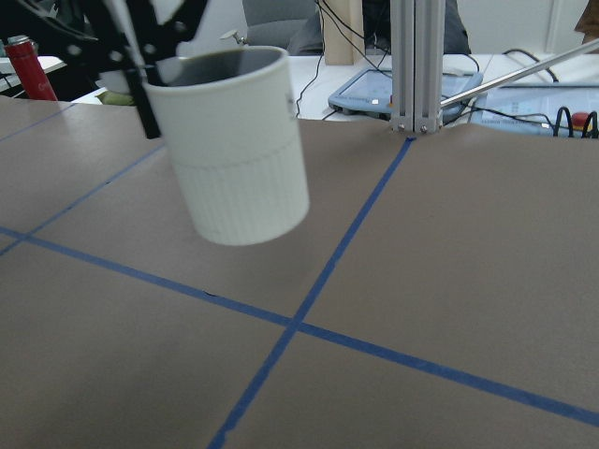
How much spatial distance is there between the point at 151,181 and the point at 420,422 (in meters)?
0.49

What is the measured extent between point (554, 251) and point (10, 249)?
0.61 metres

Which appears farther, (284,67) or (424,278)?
(424,278)

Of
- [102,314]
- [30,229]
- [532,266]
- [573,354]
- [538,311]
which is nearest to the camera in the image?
[573,354]

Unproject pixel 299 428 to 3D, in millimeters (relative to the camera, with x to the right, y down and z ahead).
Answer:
(-1, 141, 296)

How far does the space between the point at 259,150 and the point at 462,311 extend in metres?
0.22

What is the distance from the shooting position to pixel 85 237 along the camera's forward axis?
53.1cm

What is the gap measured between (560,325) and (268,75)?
0.942 ft

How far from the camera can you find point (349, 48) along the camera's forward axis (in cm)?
124.6

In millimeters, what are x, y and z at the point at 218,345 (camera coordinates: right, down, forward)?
(-69, 103, 364)

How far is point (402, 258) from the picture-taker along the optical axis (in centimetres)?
41.9

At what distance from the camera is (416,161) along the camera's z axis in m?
0.56

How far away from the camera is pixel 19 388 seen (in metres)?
0.36

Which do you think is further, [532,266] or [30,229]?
[30,229]

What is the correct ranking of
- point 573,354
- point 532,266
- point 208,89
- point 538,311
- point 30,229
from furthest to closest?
point 30,229 → point 532,266 → point 538,311 → point 573,354 → point 208,89

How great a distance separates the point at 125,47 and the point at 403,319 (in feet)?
0.92

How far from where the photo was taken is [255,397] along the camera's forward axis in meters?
0.32

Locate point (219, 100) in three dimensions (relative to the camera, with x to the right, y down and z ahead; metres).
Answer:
(-0.043, -0.065, 0.228)

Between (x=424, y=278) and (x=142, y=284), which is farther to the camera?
(x=142, y=284)

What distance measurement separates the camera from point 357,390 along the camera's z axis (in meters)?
0.31

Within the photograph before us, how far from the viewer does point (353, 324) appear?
1.189ft

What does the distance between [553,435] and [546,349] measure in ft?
0.22

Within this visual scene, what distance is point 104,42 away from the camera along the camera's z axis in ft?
0.73
